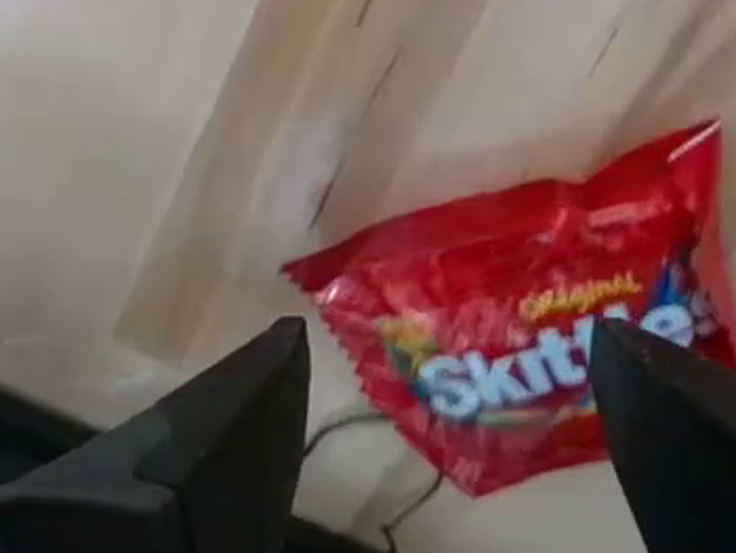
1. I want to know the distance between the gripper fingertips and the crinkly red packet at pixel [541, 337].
About 0.022 m from the crinkly red packet at pixel [541, 337].
